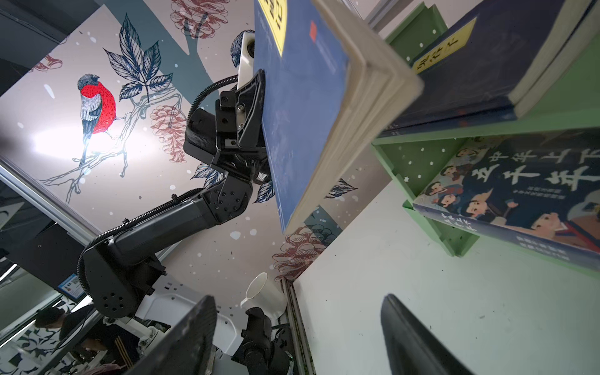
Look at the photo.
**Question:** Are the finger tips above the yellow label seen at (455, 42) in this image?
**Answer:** nope

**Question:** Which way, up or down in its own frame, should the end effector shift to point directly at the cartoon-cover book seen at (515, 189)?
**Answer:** down

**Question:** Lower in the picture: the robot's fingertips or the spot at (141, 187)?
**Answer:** the robot's fingertips

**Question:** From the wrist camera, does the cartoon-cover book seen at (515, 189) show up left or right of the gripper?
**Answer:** right

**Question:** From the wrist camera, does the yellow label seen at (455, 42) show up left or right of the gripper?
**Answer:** right

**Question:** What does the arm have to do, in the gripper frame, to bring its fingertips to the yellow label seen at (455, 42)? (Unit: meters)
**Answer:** right: 0.171 m, up: 0.113 m, forward: 0.204 m

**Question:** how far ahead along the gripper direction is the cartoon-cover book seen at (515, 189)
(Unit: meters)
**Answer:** 0.144 m

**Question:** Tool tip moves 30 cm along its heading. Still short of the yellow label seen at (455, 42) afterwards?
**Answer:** nope

